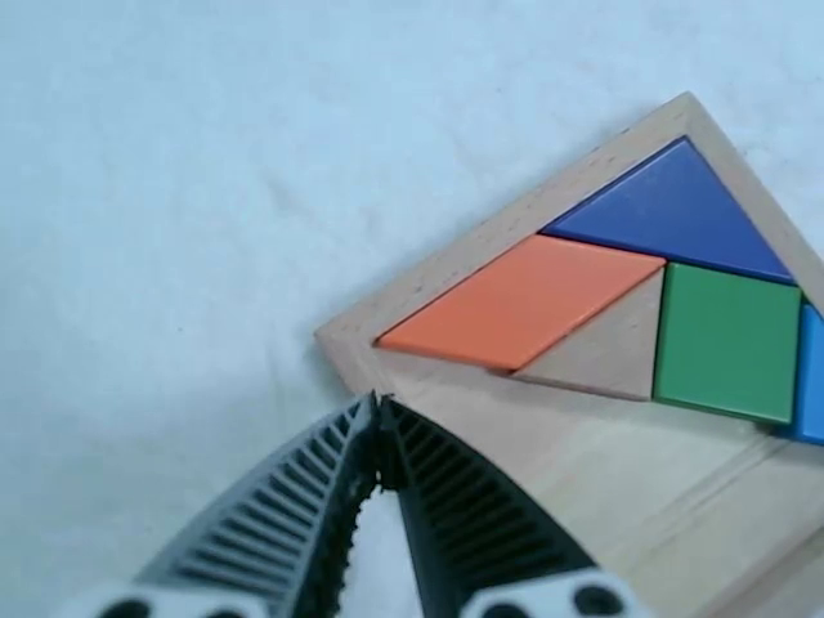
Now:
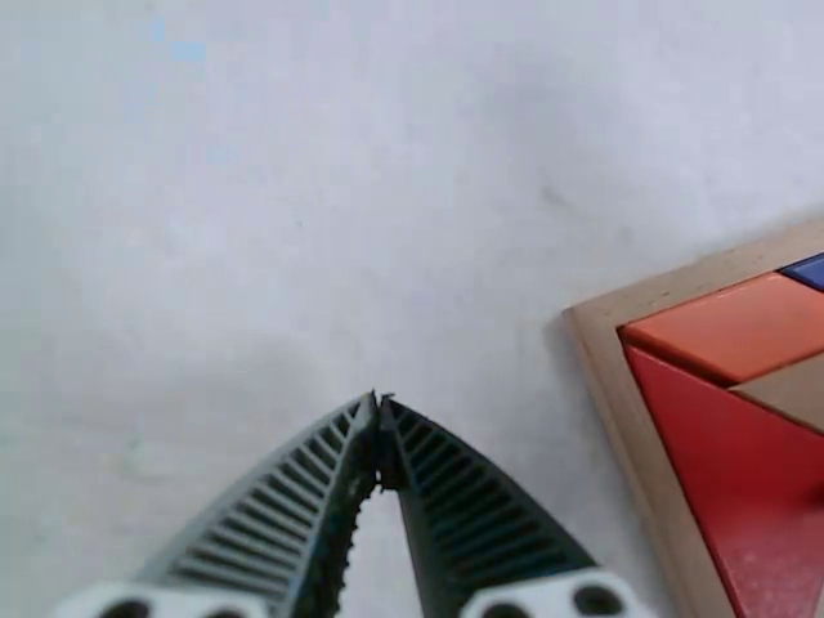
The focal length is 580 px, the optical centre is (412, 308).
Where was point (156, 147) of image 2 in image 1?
out of view
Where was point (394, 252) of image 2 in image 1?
[108, 316]
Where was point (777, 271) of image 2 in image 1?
[537, 233]
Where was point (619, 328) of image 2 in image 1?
[374, 343]
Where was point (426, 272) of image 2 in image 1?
[151, 329]
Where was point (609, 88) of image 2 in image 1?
[327, 60]
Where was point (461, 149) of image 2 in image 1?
[166, 174]
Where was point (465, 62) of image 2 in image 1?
[151, 69]
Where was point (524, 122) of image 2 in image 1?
[235, 125]
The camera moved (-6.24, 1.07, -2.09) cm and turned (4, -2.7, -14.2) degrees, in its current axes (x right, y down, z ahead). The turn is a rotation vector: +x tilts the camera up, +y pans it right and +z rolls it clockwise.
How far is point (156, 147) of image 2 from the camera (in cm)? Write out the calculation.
In image 1: out of view, so can't triangulate
Depth by eye ≈ 16.9 cm
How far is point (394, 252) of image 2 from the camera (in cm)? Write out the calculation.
In image 1: (108, 316)
Lens distortion: small
Without the rotation = (108, 316) rotated by (-4, 2.7, 14.2) degrees = (144, 286)
Parallax in x = 144 - 394 = -250 px
Pixels from centre = 144 - 412 = -268 px
Depth = (focal length × move right - pixels from centre × move ahead) / parallax = (580 × (-6.24) - (-268) × (-2.09)) / (-250) = (-3619.2 - 560.12) / (-250) = -4179.32 / (-250) = 16.7 cm
